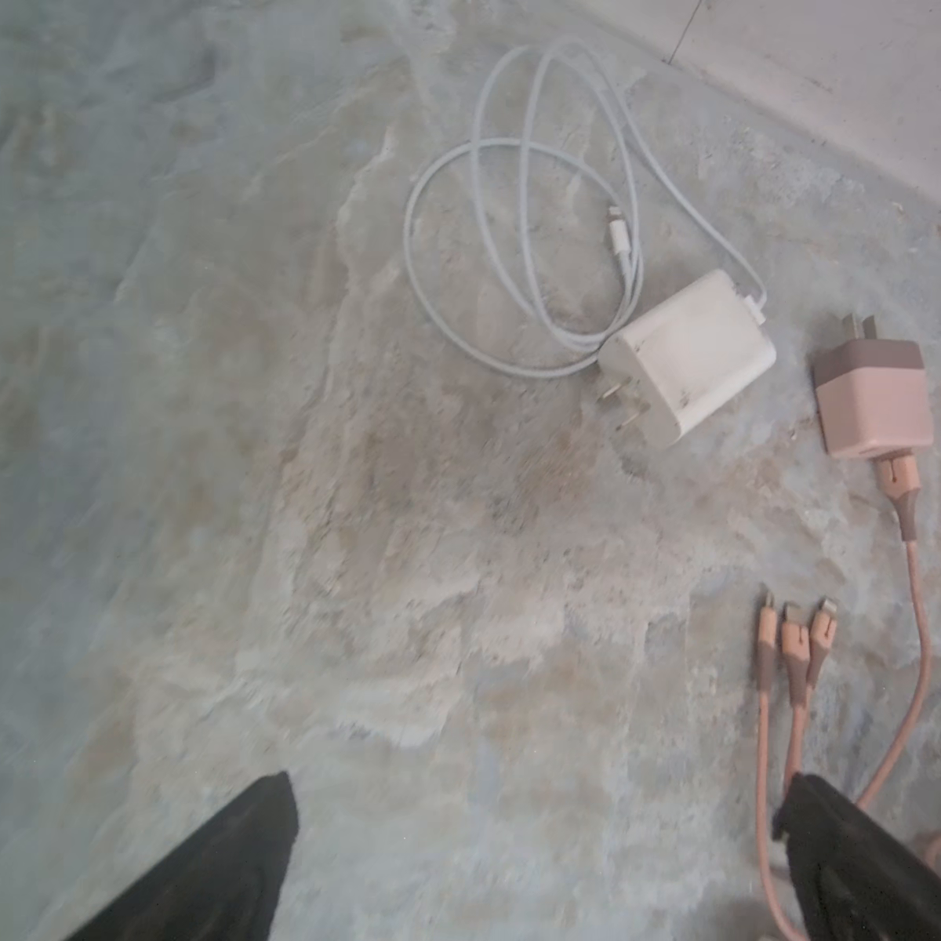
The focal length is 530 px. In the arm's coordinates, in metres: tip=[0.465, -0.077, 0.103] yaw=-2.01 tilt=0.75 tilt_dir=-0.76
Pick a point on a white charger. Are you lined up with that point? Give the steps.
White charger: at (688, 359)
Spot straight below the gripper: (457, 722)
Offset right in the image ≈ 0.080 m
Offset up in the image ≈ 0.125 m
Image right, in the arm's axes = (cos(yaw), sin(yaw)) = (cos(-2.01), sin(-2.01)) = (-0.425, -0.905)
Image up, in the arm's axes = (-sin(yaw), cos(yaw)) = (0.905, -0.425)
Move = offset right × image right + offset up × image up = 0.080 × (-0.425, -0.905) + 0.125 × (0.905, -0.425) = (0.079, -0.126) m
Goal = tip + move = (0.465, -0.077) + (0.079, -0.126) = (0.544, -0.203) m
Distance to move = √(0.079² + (-0.126)²) = 0.149 m
Lined up (within 0.02 m)? 0.149 ≥ 0.02, so no
